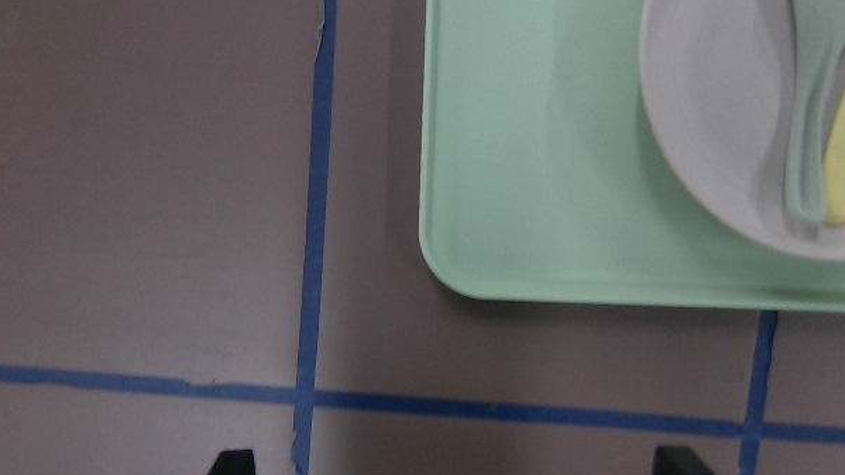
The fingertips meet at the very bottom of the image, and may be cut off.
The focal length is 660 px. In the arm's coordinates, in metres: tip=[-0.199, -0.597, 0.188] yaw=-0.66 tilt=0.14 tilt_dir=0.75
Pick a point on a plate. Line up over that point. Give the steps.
Plate: at (718, 34)
Spot straight below the gripper: (428, 360)
Offset right in the picture ≈ 0.146 m
Offset up in the picture ≈ 0.161 m
Picture right, in the arm's axes = (cos(yaw), sin(yaw)) = (cos(-0.66), sin(-0.66)) = (0.790, -0.613)
Picture up, in the arm's axes = (-sin(yaw), cos(yaw)) = (0.613, 0.790)
Move = offset right × picture right + offset up × picture up = 0.146 × (0.790, -0.613) + 0.161 × (0.613, 0.790) = (0.214, 0.038) m
New position = tip + move = (-0.199, -0.597) + (0.214, 0.038) = (0.015, -0.559) m
Distance to move = √(0.214² + 0.038²) = 0.217 m
Lined up to begin with (within 0.02 m)? 0.217 ≥ 0.02, so no
